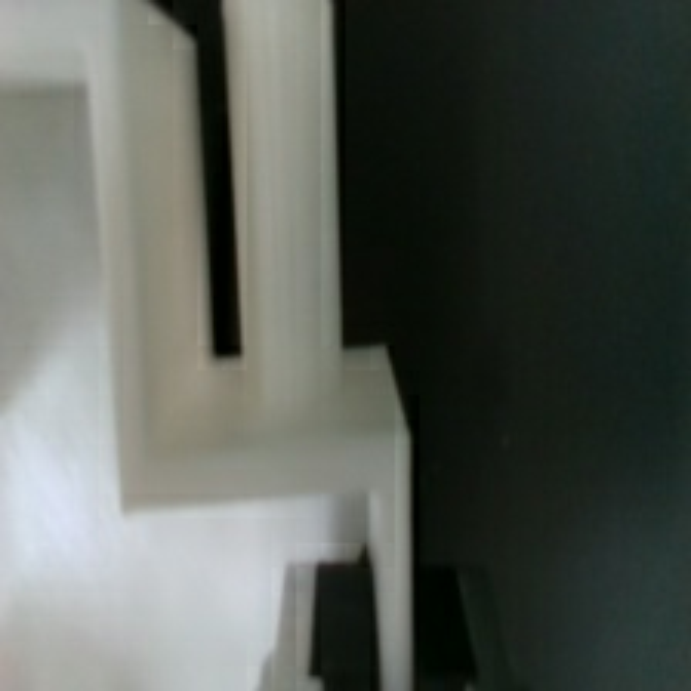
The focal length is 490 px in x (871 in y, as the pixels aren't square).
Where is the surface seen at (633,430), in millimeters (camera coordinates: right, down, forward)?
(50, 9, 86)

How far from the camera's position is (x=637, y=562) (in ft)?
0.293

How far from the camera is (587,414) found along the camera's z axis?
0.086 metres

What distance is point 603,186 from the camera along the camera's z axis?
0.081 metres

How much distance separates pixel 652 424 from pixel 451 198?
1.67 inches

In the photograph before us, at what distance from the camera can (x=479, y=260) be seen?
8.3 cm

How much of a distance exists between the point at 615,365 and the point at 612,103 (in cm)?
2.5

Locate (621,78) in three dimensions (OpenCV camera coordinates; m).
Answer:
(0.044, -0.024, 0.079)

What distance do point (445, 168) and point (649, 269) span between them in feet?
0.119

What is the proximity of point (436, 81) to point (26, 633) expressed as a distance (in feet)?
0.312

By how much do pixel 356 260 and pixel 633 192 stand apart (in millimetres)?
47

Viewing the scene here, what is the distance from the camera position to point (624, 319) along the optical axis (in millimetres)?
84

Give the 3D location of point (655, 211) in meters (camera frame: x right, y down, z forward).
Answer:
(0.051, -0.012, 0.082)

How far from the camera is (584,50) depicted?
0.079 m

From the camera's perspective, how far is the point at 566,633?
91 mm

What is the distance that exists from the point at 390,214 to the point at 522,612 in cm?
4.8

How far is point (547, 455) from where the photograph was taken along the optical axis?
0.087 meters

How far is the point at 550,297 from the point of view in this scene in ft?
0.274
